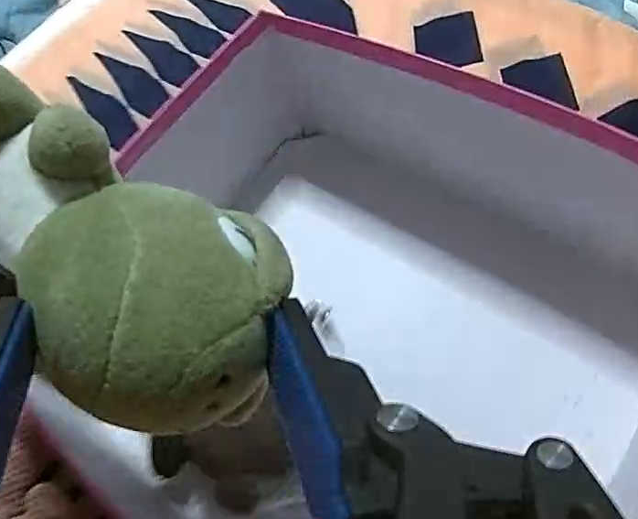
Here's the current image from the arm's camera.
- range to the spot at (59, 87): 18 inches
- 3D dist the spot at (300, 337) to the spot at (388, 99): 9 inches
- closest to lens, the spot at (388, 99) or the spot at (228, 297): the spot at (228, 297)
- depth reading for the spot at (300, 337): 4 inches
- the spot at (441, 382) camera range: 11 inches
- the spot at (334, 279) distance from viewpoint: 13 inches
